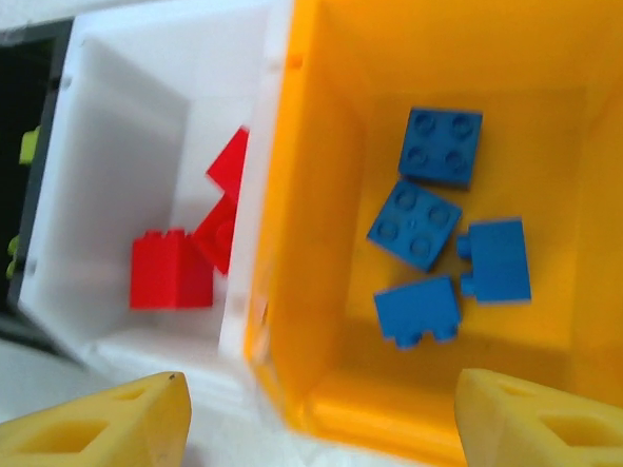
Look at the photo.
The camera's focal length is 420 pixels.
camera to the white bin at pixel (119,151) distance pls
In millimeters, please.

220 mm.

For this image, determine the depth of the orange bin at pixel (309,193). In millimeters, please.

155 mm.

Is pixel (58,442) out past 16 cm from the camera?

No.

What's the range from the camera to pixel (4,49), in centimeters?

22.7 cm.

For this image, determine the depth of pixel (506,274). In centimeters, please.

15.3 cm.

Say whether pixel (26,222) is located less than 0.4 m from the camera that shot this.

Yes.

